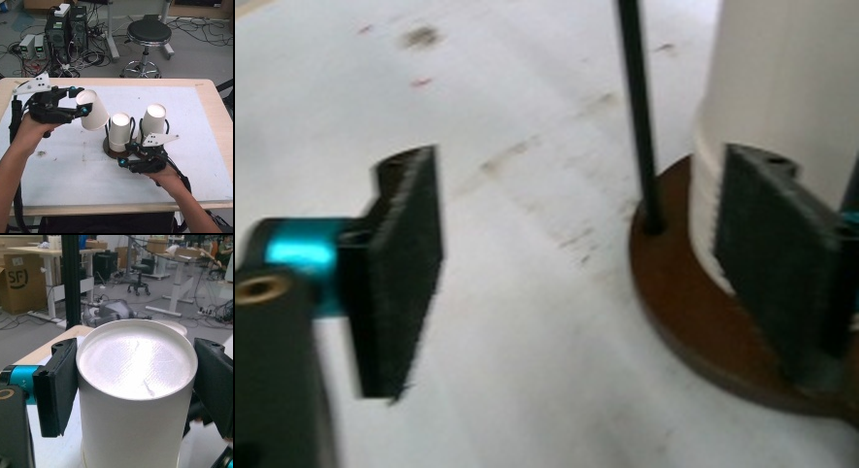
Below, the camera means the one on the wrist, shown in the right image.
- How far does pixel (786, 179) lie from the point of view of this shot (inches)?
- 3.4 inches
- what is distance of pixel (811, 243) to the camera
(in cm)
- 7.5 centimeters
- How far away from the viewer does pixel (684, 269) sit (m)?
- 0.175 meters
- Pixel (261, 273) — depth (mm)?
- 71 millimeters
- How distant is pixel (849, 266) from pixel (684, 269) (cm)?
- 10.4 centimeters
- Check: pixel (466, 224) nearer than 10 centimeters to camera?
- no
